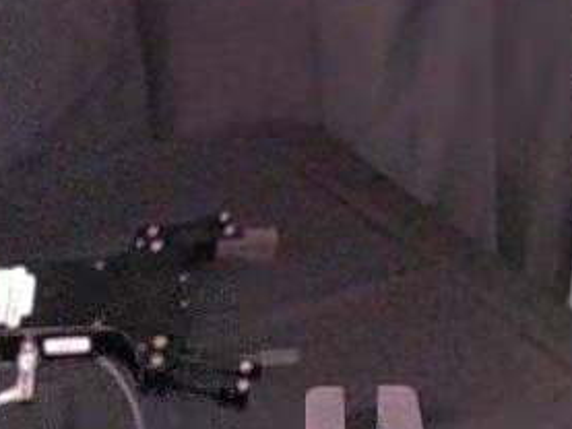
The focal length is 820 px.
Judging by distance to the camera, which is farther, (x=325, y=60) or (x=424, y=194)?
(x=424, y=194)

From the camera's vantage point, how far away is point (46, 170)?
845 mm

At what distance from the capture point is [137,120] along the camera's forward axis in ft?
2.903

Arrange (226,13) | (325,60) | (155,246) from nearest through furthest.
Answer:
(155,246), (226,13), (325,60)

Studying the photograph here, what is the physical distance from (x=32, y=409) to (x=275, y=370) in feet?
0.510

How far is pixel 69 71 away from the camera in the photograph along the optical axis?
32.33 inches

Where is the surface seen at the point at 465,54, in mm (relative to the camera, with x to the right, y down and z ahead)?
(204, -182, 903)

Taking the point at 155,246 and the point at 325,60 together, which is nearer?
the point at 155,246

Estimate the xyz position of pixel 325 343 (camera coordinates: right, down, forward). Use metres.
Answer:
(0.028, 0.088, 0.582)

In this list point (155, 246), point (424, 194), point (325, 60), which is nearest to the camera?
point (155, 246)

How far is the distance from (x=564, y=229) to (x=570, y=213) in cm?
2.3

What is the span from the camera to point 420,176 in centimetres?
97.9

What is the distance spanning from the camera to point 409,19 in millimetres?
884

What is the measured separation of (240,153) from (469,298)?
335 millimetres

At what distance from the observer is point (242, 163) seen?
0.846 metres

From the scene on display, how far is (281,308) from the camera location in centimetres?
62.0

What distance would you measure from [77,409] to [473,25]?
0.595m

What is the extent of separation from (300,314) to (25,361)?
0.249 m

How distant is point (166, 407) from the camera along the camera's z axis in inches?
20.92

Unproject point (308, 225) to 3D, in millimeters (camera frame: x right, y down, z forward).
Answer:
(20, 8, 727)

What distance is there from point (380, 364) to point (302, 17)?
0.450 meters

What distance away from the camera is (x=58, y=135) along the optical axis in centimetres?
85.0
